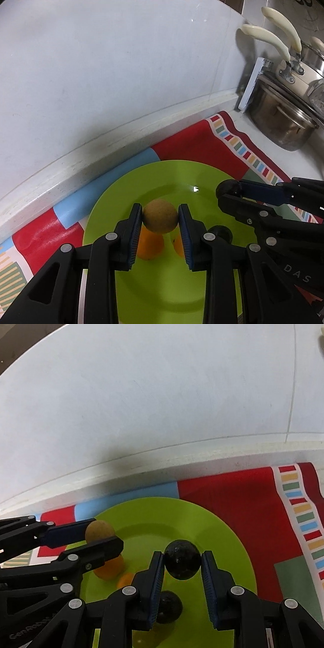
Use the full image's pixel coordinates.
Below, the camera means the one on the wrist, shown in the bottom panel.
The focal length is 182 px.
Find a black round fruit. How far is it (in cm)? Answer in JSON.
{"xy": [182, 563], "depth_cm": 11.1}
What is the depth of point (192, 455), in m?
0.21
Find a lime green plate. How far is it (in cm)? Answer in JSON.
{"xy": [227, 541], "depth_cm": 16.9}
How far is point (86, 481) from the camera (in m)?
0.22
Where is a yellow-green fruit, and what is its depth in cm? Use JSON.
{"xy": [148, 638], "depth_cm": 11.5}
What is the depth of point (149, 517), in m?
0.20
